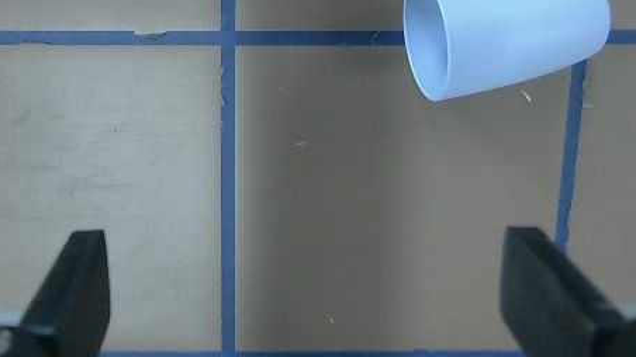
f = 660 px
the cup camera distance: 37.7 cm
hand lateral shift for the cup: right: 12.6 cm
